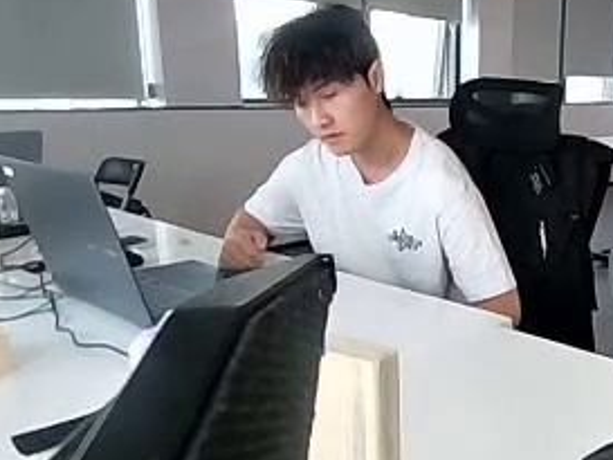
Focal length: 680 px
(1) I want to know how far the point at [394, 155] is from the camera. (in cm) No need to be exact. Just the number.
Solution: 122
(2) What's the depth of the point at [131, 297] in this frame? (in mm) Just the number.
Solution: 982
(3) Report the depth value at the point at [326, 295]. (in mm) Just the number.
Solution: 101
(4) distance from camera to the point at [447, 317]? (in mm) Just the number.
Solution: 985
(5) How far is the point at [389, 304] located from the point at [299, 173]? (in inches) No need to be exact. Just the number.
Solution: 16
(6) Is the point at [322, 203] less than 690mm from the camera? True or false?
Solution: False.
